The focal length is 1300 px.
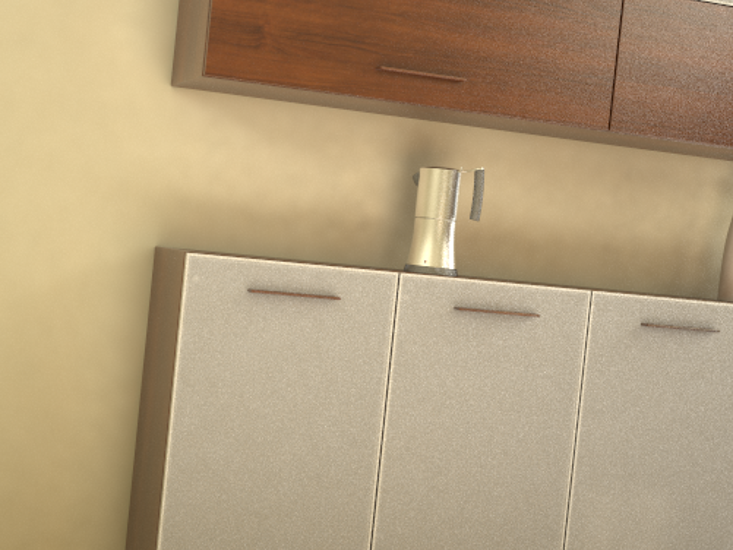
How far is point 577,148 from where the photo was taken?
3998mm

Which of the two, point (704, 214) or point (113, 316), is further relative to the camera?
point (704, 214)

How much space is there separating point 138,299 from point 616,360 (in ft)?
4.39

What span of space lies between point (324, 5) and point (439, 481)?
4.24 feet

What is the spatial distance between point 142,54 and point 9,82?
368 mm

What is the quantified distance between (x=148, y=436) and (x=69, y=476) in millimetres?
265

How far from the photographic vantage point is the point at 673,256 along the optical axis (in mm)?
4154

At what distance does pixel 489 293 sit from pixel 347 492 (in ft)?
2.14

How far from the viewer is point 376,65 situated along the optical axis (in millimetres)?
3361

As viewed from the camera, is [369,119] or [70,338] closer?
[70,338]

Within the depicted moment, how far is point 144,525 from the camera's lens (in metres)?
3.36

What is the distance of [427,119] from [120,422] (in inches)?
48.2

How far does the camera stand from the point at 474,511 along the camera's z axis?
3.55 metres

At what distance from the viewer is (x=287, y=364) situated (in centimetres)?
332

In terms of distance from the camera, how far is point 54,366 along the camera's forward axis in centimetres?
343

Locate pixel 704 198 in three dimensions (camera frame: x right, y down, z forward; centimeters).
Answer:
(105, -24, 418)

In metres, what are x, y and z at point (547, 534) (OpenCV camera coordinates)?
(0.50, 0.72, 3.64)

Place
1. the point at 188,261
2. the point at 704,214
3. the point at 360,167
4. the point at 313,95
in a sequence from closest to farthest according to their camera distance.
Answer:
1. the point at 188,261
2. the point at 313,95
3. the point at 360,167
4. the point at 704,214

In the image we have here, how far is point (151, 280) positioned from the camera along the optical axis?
3515 millimetres

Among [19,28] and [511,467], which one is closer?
[19,28]

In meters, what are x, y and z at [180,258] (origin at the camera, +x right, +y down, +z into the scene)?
(-0.47, -0.04, 3.25)

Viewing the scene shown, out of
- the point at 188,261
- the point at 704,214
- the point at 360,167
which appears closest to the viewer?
the point at 188,261

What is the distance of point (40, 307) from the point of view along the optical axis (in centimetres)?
340
